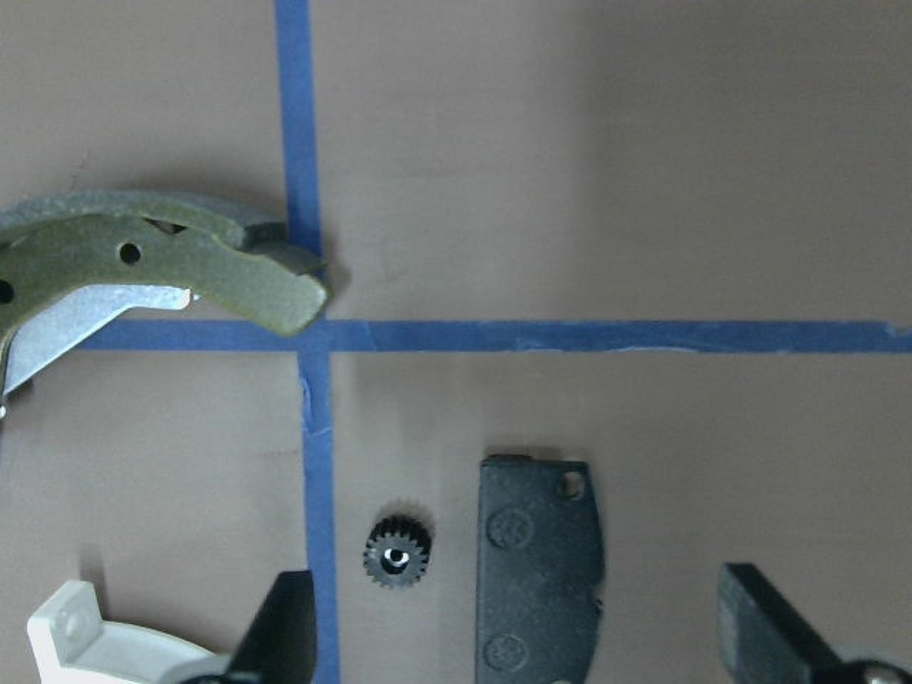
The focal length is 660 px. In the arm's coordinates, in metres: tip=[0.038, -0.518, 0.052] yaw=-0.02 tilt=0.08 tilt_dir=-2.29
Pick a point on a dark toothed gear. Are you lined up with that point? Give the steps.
Dark toothed gear: pixel (396, 549)
Spot straight below the gripper: (508, 501)
Offset right in the image ≈ -0.036 m
Offset up in the image ≈ -0.018 m
Image right, in the arm's axes = (cos(yaw), sin(yaw)) = (cos(-0.02), sin(-0.02)) = (1.000, -0.020)
Image up, in the arm's axes = (-sin(yaw), cos(yaw)) = (0.020, 1.000)
Move = offset right × image right + offset up × image up = -0.036 × (1.000, -0.020) + (-0.018) × (0.020, 1.000) = (-0.036, -0.017) m
Goal = tip + move = (0.038, -0.518) + (-0.036, -0.017) = (0.002, -0.535) m
Length of the move = √((-0.036)² + (-0.017)²) = 0.040 m
Lined up (within 0.02 m)? 0.040 ≥ 0.02, so no
